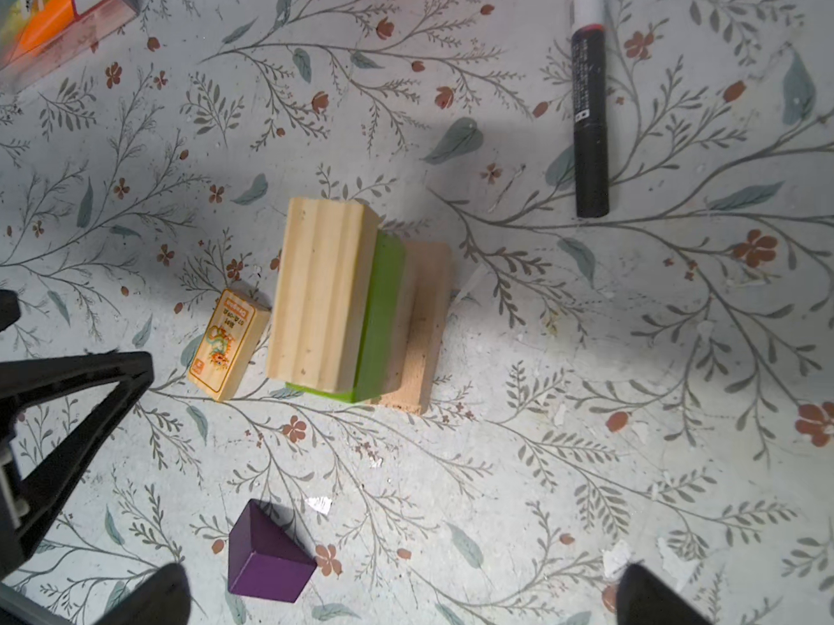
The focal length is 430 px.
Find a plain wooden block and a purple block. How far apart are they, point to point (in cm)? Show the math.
Plain wooden block: at (428, 255), depth ≈ 20.8 cm
Purple block: at (270, 566), depth ≈ 24.0 cm
Difference in the image plane ≈ 17.9 cm
Depth difference = 24.0 - 20.8 = 3.2 cm
Distance = √(difference in the image plane² + depth difference²) = √(17.9² + 3.2²) = 18.2 cm
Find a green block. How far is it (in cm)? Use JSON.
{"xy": [389, 247], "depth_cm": 15.9}
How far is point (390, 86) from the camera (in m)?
0.25
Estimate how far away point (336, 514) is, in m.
0.25
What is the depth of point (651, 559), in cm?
20.2
